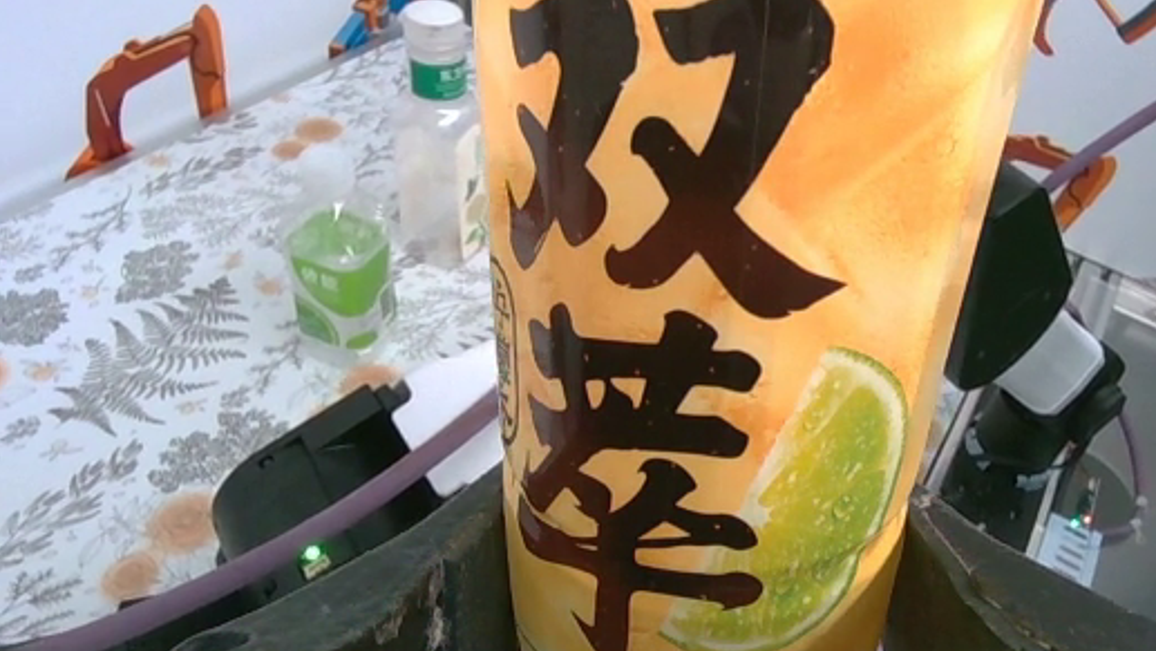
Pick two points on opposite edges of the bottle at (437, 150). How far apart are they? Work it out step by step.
Real size ≈ 20.9 cm
Edge pixels: (431, 0), (443, 264)
Size in pixels = √((443 - 431)² + (264 - 0)²) = 264 px
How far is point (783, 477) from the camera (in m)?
0.090
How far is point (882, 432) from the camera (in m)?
0.092
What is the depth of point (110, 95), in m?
0.745
